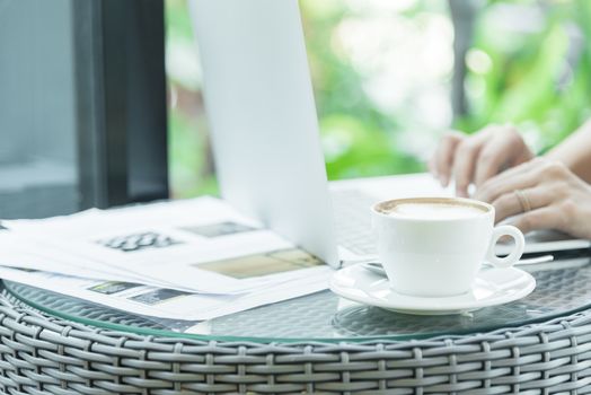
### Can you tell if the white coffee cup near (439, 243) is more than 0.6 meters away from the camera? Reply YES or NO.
YES.

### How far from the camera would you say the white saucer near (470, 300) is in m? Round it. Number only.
1.05

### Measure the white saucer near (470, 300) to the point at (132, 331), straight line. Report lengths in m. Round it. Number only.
0.25

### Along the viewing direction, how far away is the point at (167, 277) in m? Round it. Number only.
1.15

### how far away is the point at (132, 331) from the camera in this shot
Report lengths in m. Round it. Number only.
1.04

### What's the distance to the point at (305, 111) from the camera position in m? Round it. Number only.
1.16

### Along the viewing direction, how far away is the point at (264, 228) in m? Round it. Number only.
1.35

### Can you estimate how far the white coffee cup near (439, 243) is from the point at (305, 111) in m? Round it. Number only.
0.18

